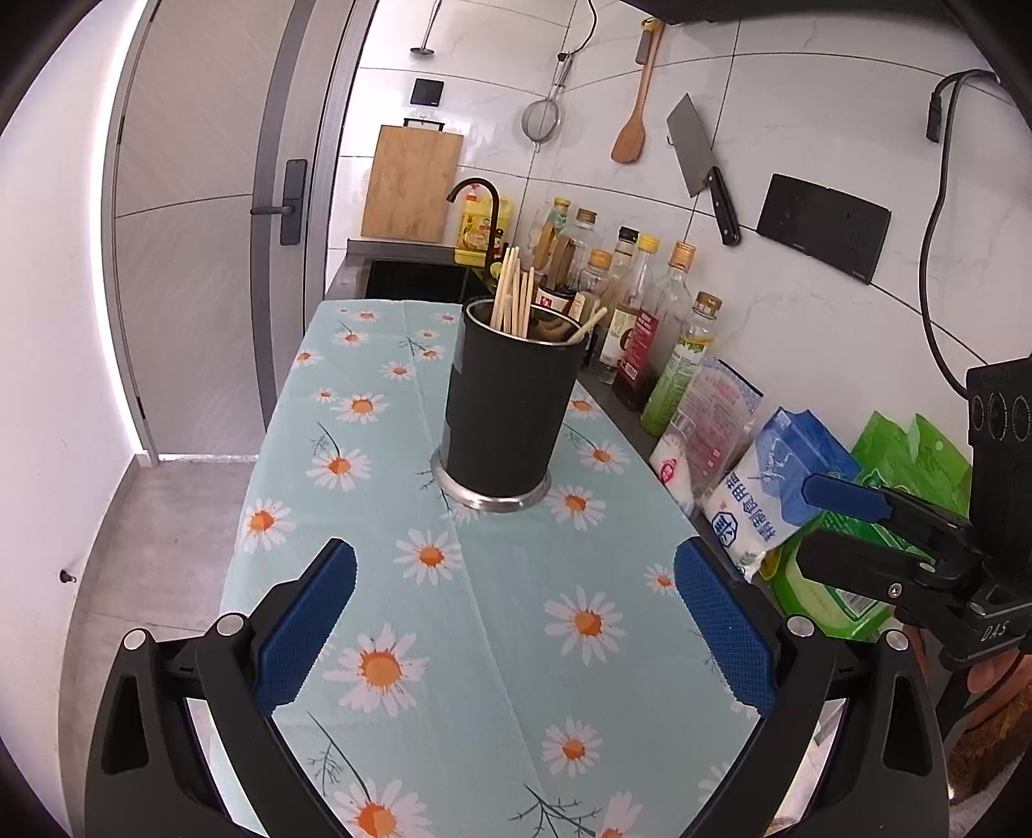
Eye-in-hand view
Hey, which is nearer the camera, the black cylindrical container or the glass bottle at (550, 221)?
black cylindrical container
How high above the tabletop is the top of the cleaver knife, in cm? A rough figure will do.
48
